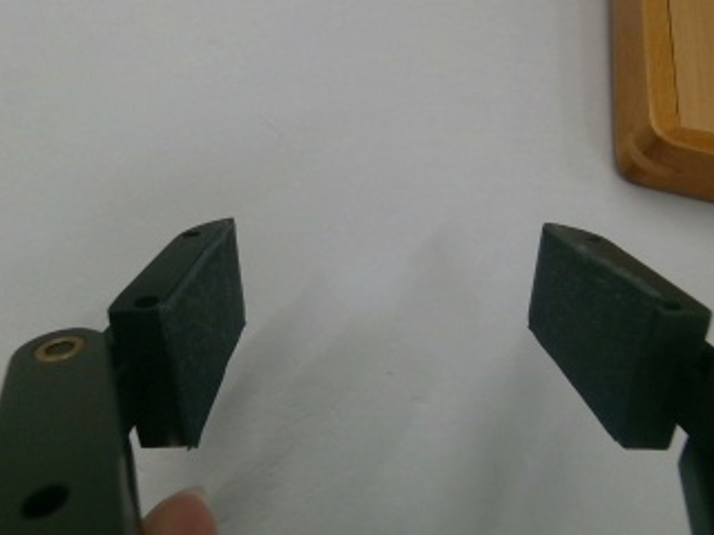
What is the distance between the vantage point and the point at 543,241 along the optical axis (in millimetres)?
103

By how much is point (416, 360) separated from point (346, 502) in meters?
0.038

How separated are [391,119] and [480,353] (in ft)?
0.280

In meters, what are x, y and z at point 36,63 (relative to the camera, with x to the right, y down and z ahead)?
(-0.110, -0.070, 0.165)

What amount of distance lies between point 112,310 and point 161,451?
5.5cm

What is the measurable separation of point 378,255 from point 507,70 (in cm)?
9.8

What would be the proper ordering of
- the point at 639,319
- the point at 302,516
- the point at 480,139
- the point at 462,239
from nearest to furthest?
the point at 639,319
the point at 302,516
the point at 462,239
the point at 480,139

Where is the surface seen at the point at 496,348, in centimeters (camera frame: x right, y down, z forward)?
(3.7, 2.2, 12.9)

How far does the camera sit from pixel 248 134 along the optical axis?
6.20 inches

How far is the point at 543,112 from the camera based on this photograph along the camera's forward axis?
0.174m

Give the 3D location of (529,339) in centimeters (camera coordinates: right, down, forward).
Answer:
(4.7, 2.0, 13.1)

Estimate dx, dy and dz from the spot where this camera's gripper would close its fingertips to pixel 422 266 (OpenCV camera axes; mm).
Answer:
(15, 4, 31)

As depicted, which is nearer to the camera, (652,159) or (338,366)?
(338,366)

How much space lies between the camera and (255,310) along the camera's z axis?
0.128 meters

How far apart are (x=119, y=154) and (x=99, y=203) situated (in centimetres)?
1.9

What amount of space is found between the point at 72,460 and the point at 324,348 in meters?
0.078

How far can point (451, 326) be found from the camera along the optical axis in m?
0.131

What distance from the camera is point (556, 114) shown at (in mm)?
174

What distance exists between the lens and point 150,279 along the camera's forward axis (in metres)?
0.077

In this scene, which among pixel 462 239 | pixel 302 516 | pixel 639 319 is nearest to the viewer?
pixel 639 319

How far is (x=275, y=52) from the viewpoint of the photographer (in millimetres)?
177

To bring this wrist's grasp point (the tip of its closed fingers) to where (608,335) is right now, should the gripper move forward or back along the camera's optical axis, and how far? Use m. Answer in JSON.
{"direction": "back", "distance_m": 0.025}

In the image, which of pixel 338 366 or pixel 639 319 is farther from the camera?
pixel 338 366

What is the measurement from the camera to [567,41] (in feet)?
0.636

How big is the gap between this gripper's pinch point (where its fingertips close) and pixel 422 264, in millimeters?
35

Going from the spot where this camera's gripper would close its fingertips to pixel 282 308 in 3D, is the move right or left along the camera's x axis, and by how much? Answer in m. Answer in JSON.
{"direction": "left", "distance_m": 0.024}

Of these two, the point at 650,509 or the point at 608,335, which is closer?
the point at 608,335
